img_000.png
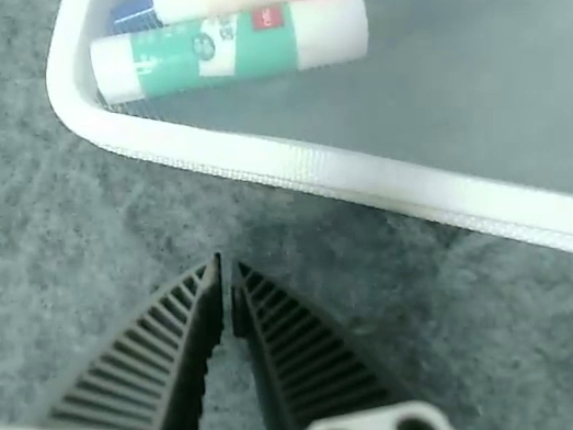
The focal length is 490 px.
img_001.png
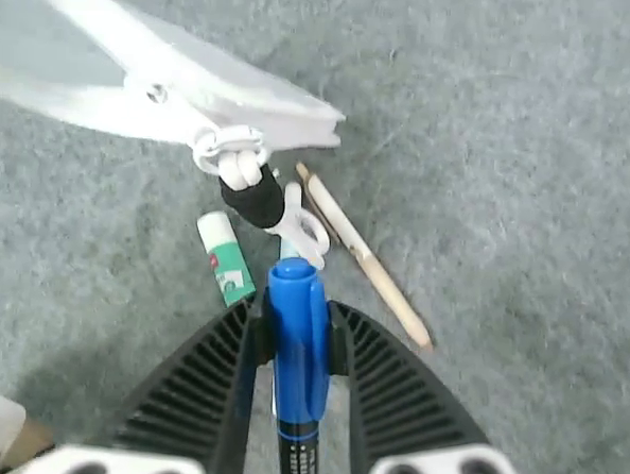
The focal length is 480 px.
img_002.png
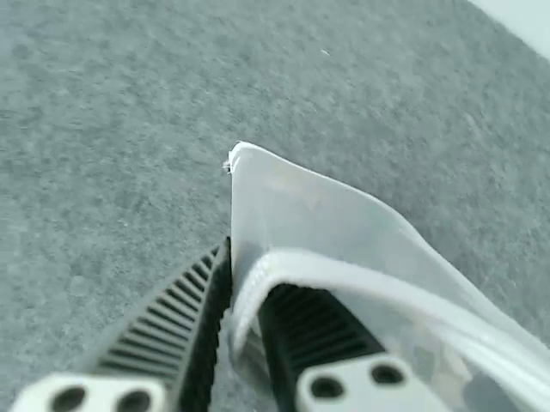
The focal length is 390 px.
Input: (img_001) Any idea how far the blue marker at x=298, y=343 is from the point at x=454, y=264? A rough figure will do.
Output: about 208 millimetres
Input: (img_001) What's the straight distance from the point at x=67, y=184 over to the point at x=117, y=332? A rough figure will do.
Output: about 115 millimetres
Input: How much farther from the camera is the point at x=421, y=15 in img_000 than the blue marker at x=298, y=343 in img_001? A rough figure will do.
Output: 59 millimetres
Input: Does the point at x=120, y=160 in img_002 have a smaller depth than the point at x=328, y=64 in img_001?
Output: yep
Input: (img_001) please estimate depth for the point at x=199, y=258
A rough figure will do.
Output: about 319 millimetres
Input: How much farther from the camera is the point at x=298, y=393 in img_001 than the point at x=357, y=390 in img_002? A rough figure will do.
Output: 53 millimetres
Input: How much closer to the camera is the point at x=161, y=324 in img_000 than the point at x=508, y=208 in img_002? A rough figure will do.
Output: 245 millimetres
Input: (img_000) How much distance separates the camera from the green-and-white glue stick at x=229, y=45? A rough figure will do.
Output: about 155 millimetres
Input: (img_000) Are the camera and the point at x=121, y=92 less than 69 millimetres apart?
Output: nope
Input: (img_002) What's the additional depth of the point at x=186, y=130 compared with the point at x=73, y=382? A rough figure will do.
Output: about 241 millimetres
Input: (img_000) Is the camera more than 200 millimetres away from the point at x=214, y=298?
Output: nope
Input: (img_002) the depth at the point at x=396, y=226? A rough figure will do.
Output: about 319 millimetres
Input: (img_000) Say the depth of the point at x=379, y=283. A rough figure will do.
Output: about 156 millimetres
